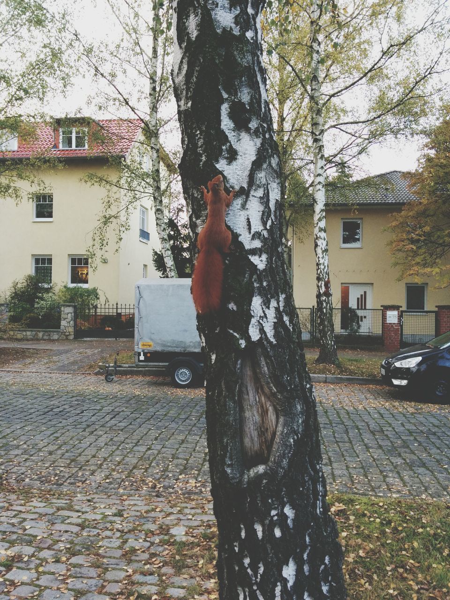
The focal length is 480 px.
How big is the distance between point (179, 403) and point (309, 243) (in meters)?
18.1

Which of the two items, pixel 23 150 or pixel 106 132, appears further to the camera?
pixel 23 150

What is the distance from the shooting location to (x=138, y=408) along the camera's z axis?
8.62 meters

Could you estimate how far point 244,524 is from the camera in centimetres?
217

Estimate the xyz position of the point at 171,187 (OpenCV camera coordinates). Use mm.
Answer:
(-2248, -4703, 20078)

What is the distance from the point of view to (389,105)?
50.6 feet

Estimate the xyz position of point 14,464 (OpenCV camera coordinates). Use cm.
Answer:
(-244, 190, 554)

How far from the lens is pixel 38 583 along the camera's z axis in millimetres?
3061

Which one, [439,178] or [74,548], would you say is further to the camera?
[439,178]

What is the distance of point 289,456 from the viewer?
2.21 m

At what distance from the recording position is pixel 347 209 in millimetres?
25391

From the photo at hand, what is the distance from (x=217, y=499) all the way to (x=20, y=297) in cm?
2320

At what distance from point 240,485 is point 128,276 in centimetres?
2586

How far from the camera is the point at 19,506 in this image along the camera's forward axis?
4.29 metres

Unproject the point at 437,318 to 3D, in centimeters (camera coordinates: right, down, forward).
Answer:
(884, 77, 1998)

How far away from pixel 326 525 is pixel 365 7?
1528cm

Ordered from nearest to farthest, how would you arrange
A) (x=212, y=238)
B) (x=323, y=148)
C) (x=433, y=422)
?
(x=212, y=238) < (x=433, y=422) < (x=323, y=148)

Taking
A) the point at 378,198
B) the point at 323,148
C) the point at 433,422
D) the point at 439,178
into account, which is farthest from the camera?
the point at 378,198

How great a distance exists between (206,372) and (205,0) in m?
1.76

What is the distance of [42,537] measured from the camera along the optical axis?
12.1 ft

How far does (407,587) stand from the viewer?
2967mm

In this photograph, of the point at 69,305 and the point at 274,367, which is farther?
the point at 69,305

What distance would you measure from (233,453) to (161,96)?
1545cm
